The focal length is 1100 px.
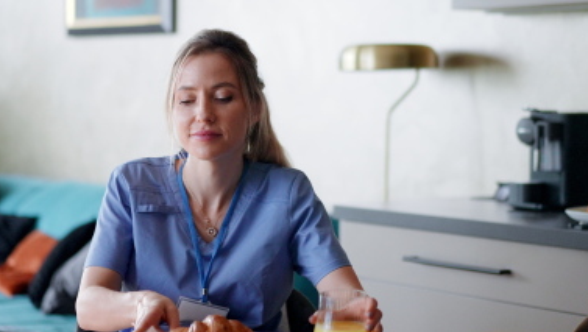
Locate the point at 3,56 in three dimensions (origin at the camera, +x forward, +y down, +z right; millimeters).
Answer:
(5629, -563, -1496)

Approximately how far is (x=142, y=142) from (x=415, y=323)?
2.16m

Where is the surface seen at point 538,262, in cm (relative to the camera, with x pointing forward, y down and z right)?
(259, 23, 58)

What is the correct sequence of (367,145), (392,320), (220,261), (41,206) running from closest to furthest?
(220,261)
(392,320)
(367,145)
(41,206)

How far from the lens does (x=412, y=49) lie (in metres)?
3.30

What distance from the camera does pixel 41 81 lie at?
5372mm

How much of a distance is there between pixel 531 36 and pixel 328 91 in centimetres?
88

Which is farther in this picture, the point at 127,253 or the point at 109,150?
the point at 109,150

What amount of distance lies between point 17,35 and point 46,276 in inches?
78.9

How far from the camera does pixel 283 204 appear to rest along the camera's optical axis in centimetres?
209

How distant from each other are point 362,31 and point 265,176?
1.69m

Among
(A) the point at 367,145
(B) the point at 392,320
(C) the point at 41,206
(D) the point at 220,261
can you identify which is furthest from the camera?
(C) the point at 41,206

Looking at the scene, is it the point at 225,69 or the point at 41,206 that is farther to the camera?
the point at 41,206

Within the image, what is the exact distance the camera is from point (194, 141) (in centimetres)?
201

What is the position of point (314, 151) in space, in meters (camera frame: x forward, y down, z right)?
(3.97, -0.05, 0.07)

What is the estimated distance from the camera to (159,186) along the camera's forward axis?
209cm

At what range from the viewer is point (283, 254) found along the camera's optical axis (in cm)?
208

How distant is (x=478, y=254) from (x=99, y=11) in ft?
9.01

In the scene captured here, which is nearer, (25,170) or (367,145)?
(367,145)

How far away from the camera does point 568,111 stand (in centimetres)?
317

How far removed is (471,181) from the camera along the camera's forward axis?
3403mm

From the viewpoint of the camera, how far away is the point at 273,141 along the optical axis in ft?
7.24

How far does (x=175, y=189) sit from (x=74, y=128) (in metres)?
3.17
